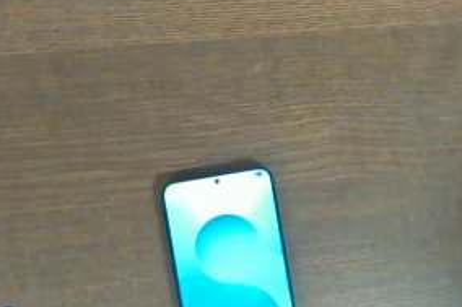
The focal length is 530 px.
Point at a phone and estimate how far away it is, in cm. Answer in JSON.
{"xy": [222, 203], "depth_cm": 35.2}
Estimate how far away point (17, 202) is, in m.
0.342
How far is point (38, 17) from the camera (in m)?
0.351
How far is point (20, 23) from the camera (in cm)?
34.9
